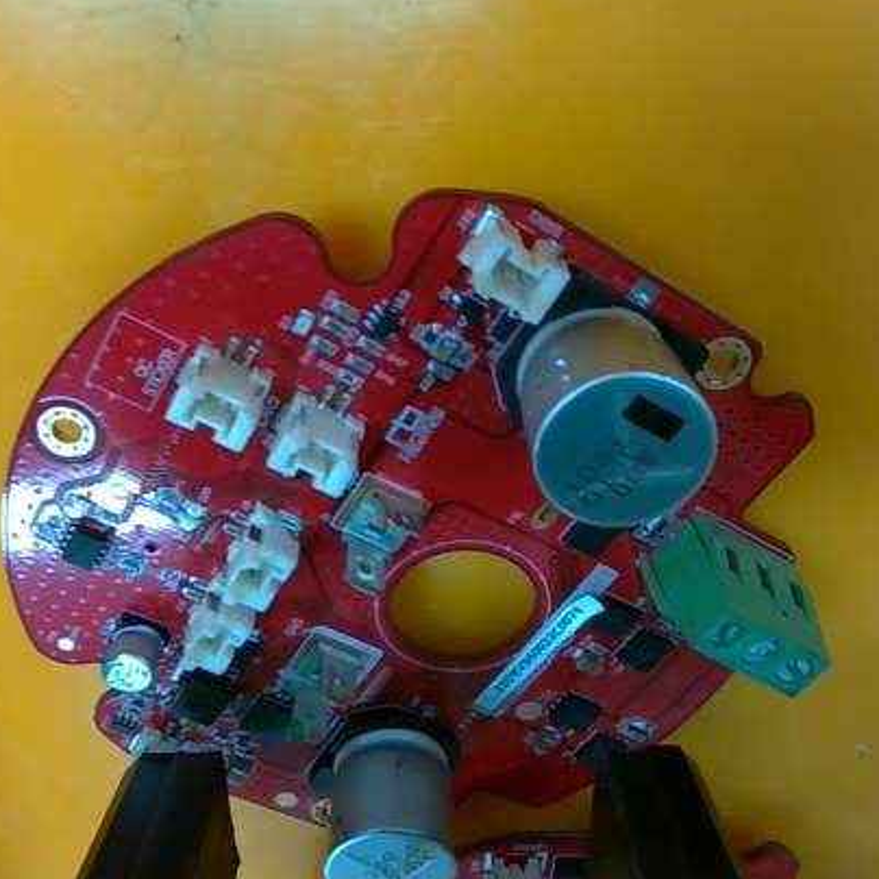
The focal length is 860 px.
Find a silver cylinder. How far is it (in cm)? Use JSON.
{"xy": [612, 421], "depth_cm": 7.4}
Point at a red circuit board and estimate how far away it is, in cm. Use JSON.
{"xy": [170, 512], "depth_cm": 9.5}
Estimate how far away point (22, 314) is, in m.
0.10
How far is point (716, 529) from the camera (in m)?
0.10
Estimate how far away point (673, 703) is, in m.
0.11
